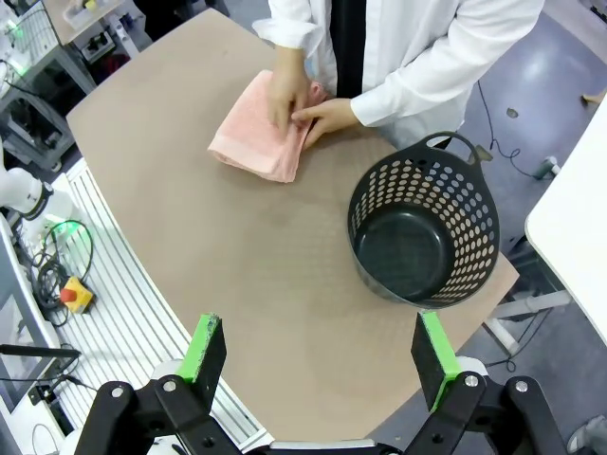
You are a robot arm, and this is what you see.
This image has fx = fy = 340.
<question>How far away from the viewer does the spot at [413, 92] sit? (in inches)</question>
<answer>22.7</answer>
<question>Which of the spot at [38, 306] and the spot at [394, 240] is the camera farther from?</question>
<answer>spot at [38, 306]</answer>
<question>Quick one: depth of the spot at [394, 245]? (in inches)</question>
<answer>26.5</answer>
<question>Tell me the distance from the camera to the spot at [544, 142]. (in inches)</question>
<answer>66.1</answer>
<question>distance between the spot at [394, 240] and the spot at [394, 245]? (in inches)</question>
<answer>0.4</answer>
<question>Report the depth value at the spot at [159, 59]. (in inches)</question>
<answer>34.9</answer>
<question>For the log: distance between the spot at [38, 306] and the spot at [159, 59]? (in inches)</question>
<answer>34.0</answer>
